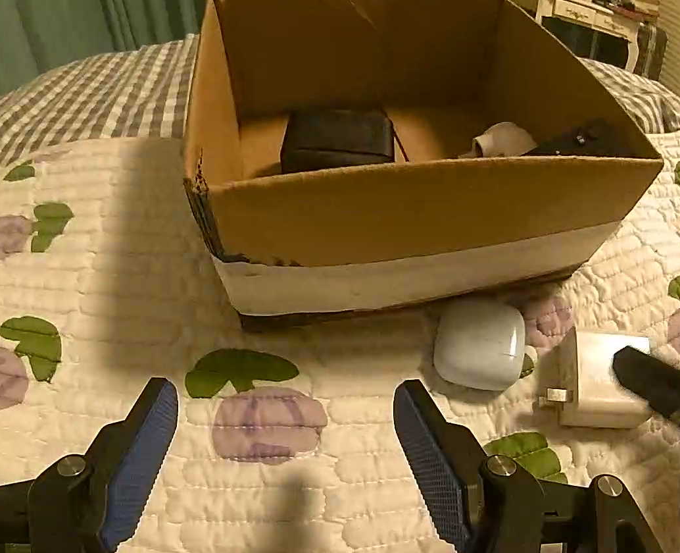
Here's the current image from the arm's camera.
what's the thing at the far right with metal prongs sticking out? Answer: It's a white plug-in power adapter.
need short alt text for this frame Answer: Gripper facing a box on a bed
Depth reading at the white charger block at [598, 378]? Answer: 16.8 centimetres.
Is the point at [168, 423] farther from the camera than the black box at [339, 139], or is it the other way around? Answer: The black box at [339, 139].
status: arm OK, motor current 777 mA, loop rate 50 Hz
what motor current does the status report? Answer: 777 mA
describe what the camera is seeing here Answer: A gripper's two open jaws are over a floral quilt, with an open cardboard box holding a few items and two small white objects lying in front of it.
Depth estimate for the point at [198, 145], please. Answer: 12.5 centimetres.
